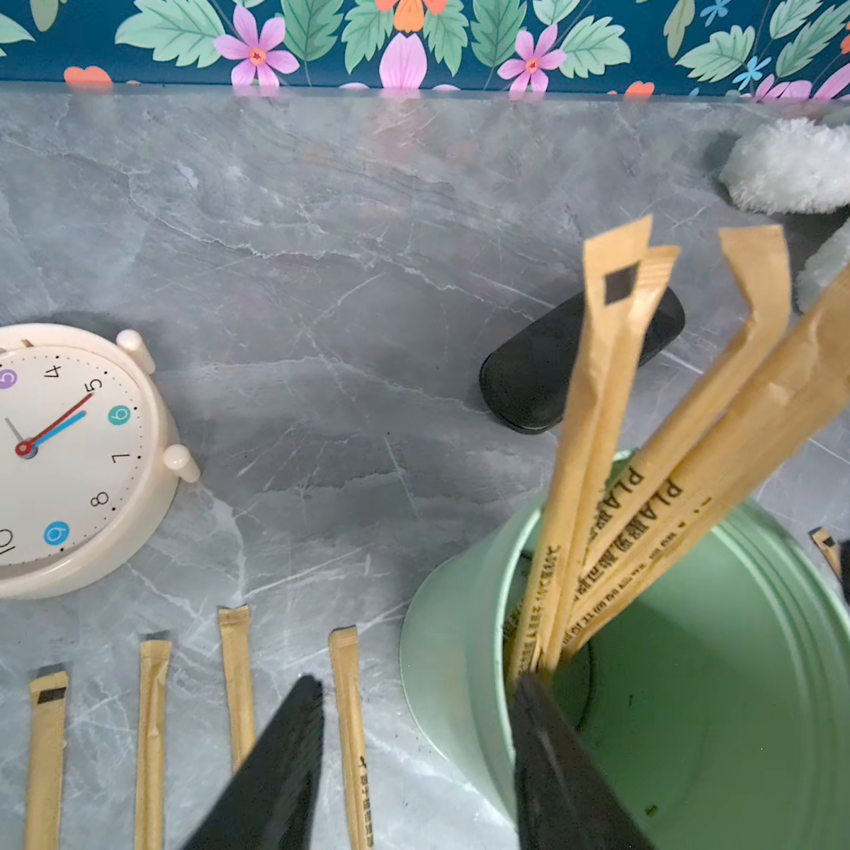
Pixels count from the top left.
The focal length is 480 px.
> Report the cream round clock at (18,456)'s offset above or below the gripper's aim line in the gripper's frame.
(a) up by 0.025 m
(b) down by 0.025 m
b
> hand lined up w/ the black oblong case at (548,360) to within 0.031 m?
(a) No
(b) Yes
a
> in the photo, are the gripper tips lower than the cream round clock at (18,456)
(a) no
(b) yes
b
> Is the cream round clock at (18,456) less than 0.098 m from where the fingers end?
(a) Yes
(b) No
b
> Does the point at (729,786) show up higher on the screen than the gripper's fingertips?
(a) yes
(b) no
b
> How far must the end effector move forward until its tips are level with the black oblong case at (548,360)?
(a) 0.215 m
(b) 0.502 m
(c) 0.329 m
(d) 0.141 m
a
